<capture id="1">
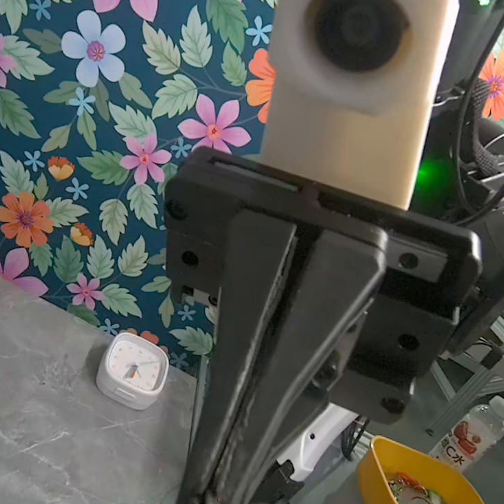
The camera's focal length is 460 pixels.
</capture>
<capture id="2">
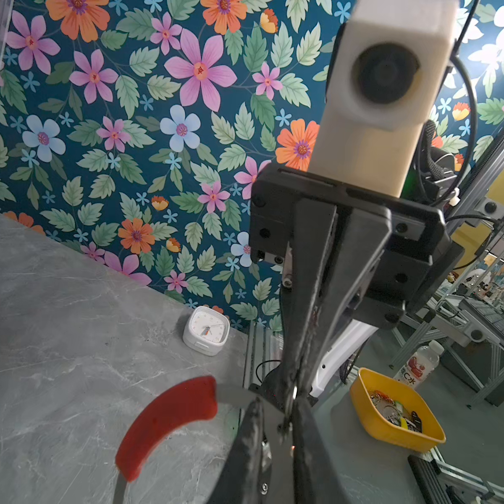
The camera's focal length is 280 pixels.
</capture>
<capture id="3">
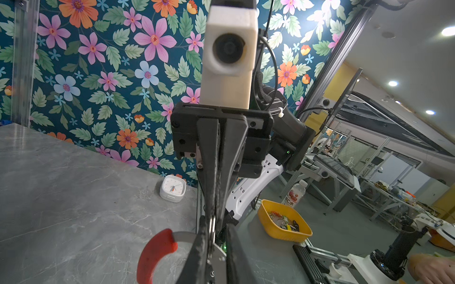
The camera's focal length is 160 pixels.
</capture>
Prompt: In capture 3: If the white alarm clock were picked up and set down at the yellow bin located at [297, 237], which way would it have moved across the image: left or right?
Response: right

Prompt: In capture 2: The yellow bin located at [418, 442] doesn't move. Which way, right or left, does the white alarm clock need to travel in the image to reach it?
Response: right

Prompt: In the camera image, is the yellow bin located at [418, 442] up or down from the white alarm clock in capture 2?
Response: down

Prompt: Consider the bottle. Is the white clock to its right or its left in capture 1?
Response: left

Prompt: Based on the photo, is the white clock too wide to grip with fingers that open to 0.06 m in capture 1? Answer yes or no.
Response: yes

